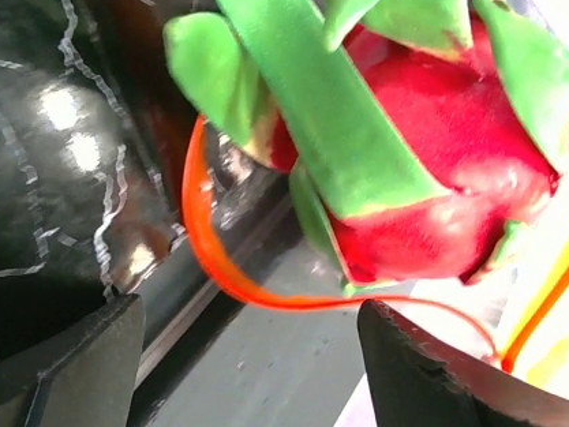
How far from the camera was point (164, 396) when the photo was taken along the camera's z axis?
166 millimetres

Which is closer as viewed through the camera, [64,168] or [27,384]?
[27,384]

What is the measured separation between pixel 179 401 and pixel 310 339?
8.0 centimetres

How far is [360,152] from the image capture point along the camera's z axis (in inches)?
5.43

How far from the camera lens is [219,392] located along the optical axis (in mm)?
187

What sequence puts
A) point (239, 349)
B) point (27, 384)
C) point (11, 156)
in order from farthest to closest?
point (239, 349)
point (11, 156)
point (27, 384)

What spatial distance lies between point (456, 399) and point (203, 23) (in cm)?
9.4

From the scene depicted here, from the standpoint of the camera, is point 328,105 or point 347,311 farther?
point 347,311

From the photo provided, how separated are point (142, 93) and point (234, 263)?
0.070m

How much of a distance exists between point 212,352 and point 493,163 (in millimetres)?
108

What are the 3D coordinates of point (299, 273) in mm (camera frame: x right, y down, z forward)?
(6, 25, 219)

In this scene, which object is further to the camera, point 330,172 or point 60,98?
point 330,172

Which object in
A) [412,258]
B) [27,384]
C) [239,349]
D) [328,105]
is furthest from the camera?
[239,349]

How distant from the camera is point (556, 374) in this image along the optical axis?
550mm

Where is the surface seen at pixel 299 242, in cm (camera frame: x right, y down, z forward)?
(0.6, 1.2, 21.6)

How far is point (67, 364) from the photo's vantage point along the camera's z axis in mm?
90

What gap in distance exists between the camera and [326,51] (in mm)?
129

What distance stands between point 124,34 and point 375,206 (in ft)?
0.254

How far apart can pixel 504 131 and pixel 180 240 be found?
0.094 meters

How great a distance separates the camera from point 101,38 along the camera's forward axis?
0.411 feet

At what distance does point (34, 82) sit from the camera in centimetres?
11.3

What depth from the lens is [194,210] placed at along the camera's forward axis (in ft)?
0.523

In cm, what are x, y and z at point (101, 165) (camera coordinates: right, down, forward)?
(-4.6, -1.2, 13.1)
